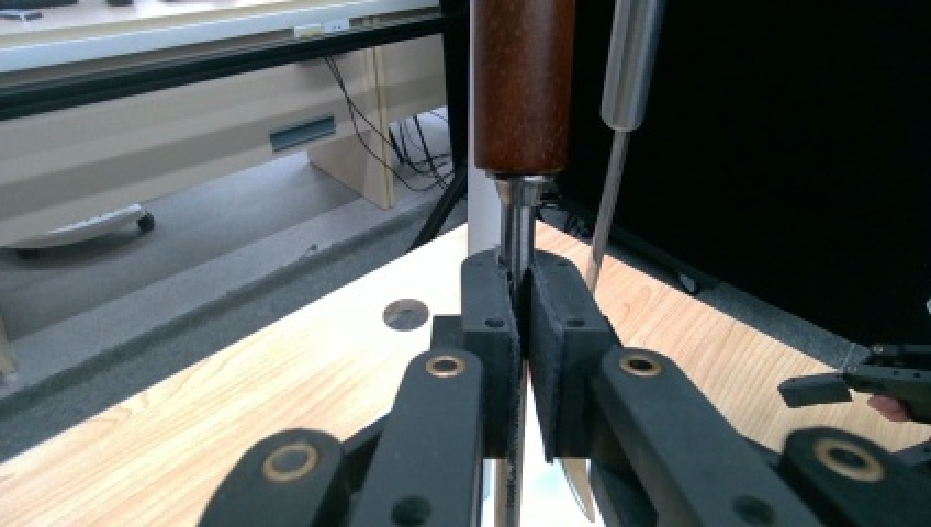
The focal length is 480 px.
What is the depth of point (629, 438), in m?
0.062
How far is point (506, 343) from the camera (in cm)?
7.8
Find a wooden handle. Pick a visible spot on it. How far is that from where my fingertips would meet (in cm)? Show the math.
Where the fingertips would meet: pixel (506, 295), depth ≈ 11.4 cm
Wooden handle: pixel (525, 27), depth ≈ 8.5 cm
Forward = object depth - fingertip depth = 8.5 - 11.4 = -2.9 cm
Right of the fingertips ≈ 0.1 cm
Down from the fingertips ≈ -5.0 cm
Total distance = √(forward² + right² + down²) = √((-2.9)² + 0.1² + (-5.0)²) = 5.8 cm
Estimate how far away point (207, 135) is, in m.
1.252
